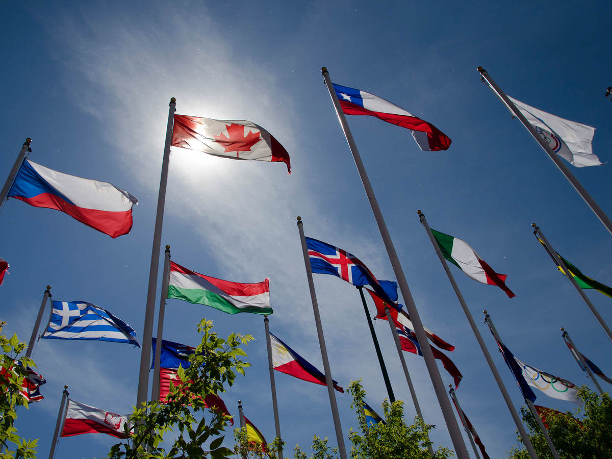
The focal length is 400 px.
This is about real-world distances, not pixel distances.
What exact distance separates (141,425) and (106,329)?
1212 cm

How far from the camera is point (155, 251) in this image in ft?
28.6

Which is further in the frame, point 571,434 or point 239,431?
point 571,434

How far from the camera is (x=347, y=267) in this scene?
15.5 m

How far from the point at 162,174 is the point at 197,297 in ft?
16.2

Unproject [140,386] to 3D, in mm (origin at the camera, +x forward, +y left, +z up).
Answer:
(7199, 3009, -2861)

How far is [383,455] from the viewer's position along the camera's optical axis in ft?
37.0

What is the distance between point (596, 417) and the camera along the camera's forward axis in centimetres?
2772

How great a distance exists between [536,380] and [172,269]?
66.7 feet

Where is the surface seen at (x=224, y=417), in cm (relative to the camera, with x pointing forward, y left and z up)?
(365, 76, -174)

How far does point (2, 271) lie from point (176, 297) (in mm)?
4762

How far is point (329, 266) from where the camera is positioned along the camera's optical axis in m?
15.2

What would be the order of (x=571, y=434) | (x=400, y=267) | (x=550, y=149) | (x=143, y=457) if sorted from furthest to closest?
1. (x=571, y=434)
2. (x=550, y=149)
3. (x=400, y=267)
4. (x=143, y=457)

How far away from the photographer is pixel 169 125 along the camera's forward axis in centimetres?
1080

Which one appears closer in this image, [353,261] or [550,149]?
[550,149]

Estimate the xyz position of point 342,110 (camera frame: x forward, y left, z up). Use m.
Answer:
(11.35, -1.06, 3.41)

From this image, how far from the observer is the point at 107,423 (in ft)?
51.8

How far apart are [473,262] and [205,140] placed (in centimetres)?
1263

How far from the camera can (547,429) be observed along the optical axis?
2948cm

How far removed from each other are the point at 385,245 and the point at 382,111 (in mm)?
5067

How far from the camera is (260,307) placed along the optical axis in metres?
14.7

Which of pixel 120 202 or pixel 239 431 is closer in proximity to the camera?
pixel 120 202

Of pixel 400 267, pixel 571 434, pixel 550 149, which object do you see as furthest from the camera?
pixel 571 434
